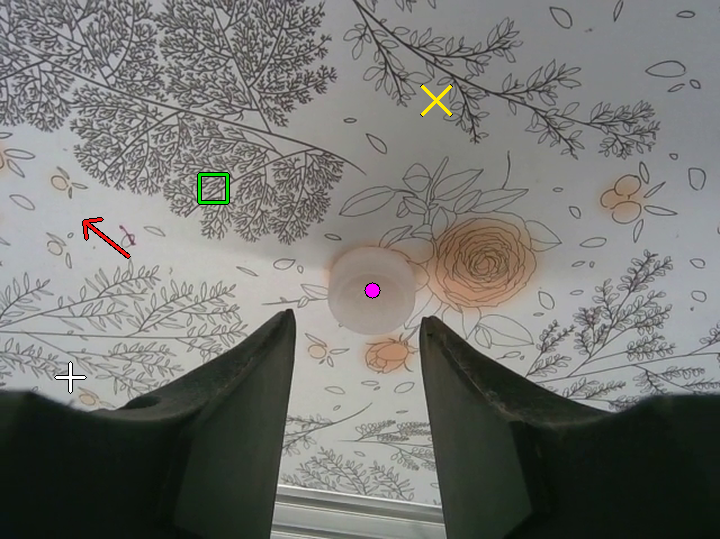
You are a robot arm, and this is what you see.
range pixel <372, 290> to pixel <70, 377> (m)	0.153
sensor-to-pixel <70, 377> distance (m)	0.204
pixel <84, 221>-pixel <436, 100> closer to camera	pixel <436, 100>
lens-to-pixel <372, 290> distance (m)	0.159
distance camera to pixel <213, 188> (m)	0.154
